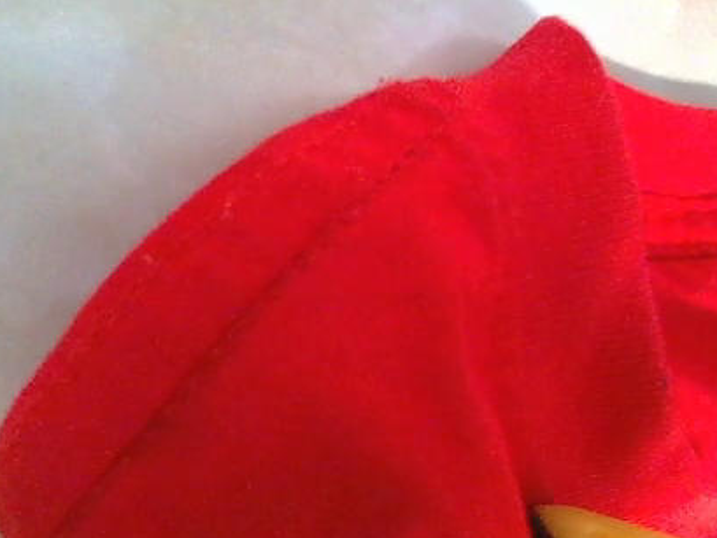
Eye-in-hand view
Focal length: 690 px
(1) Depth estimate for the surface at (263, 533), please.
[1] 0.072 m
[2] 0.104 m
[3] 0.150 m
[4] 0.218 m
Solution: [1] 0.072 m
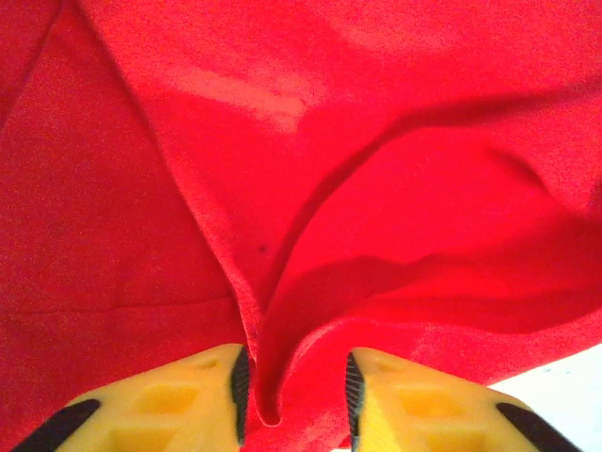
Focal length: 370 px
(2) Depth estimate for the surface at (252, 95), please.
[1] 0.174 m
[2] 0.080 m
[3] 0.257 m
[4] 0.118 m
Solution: [4] 0.118 m
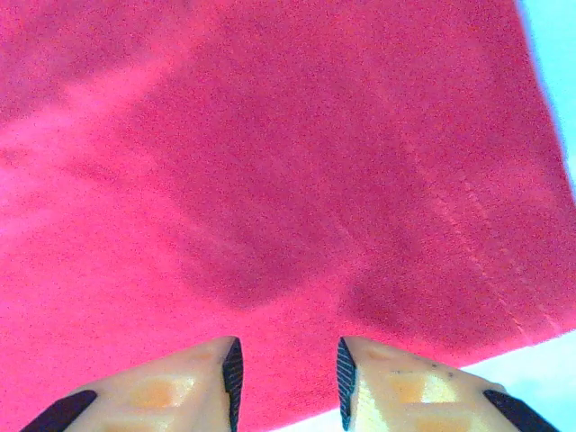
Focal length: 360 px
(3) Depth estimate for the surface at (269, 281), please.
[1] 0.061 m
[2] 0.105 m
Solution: [2] 0.105 m
